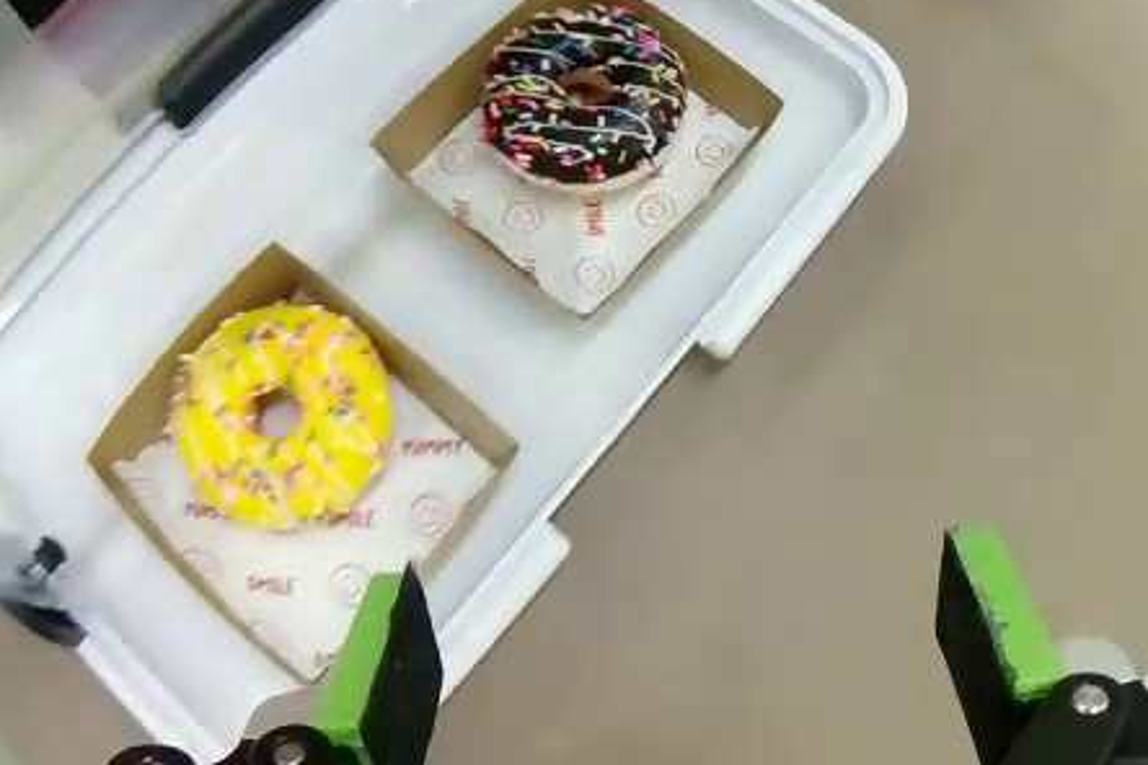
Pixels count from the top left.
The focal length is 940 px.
Which way in the image would the dark sprinkled donut located at (588, 89) need to slide to cover the yellow donut located at (306, 355), left or right?
left
To move the yellow donut located at (306, 355) toward the frame edge it is already nearest, should the wrist yaw right or left?
right
